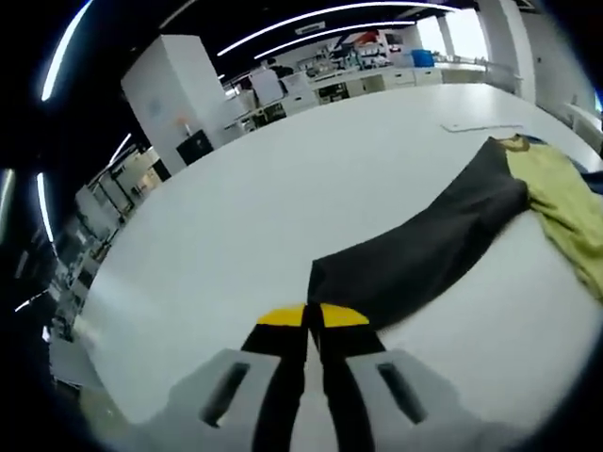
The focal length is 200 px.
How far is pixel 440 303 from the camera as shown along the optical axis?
137 mm

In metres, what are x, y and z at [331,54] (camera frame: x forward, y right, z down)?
(4.308, 0.621, -4.941)

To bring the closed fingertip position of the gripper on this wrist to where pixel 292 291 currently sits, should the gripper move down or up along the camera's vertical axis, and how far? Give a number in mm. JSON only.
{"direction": "down", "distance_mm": 25}

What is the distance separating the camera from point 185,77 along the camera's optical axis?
5.169ft

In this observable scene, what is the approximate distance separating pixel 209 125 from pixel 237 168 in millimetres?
2015

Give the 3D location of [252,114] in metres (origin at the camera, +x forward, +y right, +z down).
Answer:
(1.984, -0.668, -1.230)

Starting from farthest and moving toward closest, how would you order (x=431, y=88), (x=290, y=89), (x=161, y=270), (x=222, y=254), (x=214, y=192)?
(x=290, y=89) > (x=431, y=88) > (x=214, y=192) > (x=161, y=270) > (x=222, y=254)

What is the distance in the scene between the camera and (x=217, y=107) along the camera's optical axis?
2.16 m

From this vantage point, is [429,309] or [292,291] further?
[292,291]

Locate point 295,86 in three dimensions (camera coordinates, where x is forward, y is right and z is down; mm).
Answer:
(1824, -163, -1490)

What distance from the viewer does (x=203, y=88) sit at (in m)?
1.90

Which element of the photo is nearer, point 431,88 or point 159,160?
point 431,88

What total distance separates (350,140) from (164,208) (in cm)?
73.9

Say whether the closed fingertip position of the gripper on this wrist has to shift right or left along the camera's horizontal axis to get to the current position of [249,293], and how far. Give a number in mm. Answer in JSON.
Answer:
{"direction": "left", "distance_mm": 71}

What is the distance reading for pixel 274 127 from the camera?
818 mm

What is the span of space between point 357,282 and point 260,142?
687 mm

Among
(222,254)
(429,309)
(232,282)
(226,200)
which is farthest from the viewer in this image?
(226,200)

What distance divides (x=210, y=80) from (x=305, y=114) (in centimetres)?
241.8

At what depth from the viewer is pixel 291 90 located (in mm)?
1856

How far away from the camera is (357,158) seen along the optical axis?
35.8 centimetres

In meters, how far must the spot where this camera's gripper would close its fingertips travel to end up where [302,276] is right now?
0.09

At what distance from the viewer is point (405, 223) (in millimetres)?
205

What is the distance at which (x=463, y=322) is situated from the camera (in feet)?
0.38

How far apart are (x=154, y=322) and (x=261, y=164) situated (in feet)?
1.50

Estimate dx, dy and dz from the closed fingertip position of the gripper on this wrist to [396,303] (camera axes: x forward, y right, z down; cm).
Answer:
(1.9, 7.3, 1.7)

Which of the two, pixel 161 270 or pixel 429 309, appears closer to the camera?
pixel 429 309

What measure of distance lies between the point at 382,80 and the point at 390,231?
2333mm
